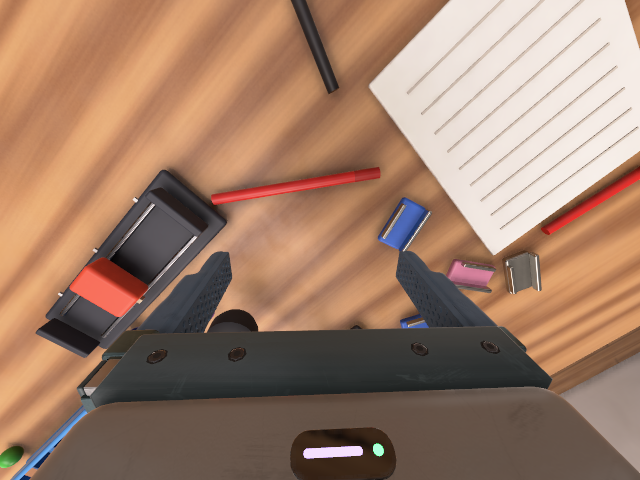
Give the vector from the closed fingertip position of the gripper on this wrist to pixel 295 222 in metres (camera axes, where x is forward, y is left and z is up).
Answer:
(0.081, 0.022, 0.034)

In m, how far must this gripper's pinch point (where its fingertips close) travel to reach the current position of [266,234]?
0.10

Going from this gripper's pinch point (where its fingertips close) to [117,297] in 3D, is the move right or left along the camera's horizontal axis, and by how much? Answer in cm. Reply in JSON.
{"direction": "left", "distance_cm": 17.5}

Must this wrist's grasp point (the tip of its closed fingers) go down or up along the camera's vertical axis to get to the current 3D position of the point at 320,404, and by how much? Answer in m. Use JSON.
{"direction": "down", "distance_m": 0.019}

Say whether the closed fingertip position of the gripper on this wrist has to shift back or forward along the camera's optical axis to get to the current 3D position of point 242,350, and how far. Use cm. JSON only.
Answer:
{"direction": "back", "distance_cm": 9.7}

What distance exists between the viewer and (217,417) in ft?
0.16

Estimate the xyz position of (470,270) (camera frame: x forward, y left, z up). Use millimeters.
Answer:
(268, -166, -34)

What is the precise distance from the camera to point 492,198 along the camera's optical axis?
0.788 feet

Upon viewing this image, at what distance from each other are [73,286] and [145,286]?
51 mm

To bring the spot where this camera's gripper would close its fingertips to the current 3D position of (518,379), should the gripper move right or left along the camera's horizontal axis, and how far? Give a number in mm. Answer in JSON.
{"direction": "right", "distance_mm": 52}

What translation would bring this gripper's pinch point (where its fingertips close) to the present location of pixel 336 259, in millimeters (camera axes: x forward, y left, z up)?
(100, -21, -5)

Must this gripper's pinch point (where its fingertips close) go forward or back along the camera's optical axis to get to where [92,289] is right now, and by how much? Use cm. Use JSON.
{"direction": "forward", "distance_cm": 4.6}

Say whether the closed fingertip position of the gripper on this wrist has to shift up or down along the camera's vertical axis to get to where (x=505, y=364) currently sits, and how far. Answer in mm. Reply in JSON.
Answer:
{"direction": "down", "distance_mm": 17}

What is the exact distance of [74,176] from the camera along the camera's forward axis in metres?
0.22

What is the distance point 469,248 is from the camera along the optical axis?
266 mm

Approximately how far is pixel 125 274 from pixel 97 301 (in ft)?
0.10

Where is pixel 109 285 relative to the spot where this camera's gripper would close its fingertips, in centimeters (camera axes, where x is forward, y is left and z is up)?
(4.6, 17.8, -2.3)

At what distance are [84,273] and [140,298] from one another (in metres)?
0.05

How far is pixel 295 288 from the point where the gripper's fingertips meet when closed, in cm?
12.0

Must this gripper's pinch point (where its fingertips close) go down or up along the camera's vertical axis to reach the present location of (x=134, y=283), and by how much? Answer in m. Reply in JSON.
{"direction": "down", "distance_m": 0.024}
